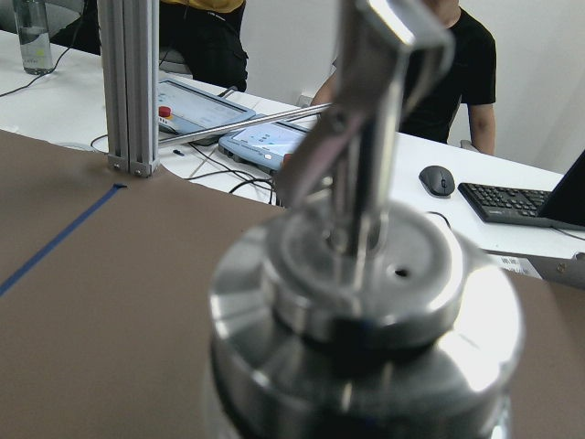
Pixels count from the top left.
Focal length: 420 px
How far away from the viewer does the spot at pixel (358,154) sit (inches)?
The camera is 5.6 in from the spot at pixel (358,154).
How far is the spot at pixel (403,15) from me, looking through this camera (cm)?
Depth: 12.5 cm.
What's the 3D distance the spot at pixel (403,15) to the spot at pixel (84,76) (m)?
I'd say 1.229 m.
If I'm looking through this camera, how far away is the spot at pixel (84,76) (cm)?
It's about 114.6 cm away.
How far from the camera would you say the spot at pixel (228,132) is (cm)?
That's 95.0 cm.
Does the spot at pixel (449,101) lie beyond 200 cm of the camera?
No.
